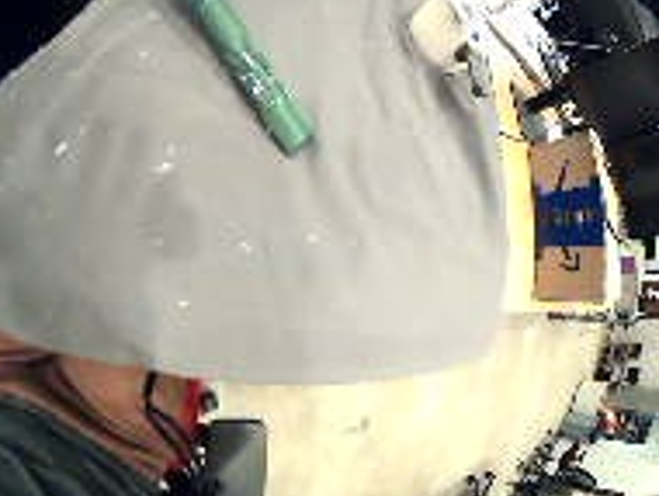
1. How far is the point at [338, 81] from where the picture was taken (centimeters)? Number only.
25.0
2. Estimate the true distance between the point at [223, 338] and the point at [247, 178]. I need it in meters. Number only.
0.128
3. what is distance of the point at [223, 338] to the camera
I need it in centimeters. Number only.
19.1
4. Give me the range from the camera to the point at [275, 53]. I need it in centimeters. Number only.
21.9
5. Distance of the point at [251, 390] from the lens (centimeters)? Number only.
91.5
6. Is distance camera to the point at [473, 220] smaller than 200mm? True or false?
false
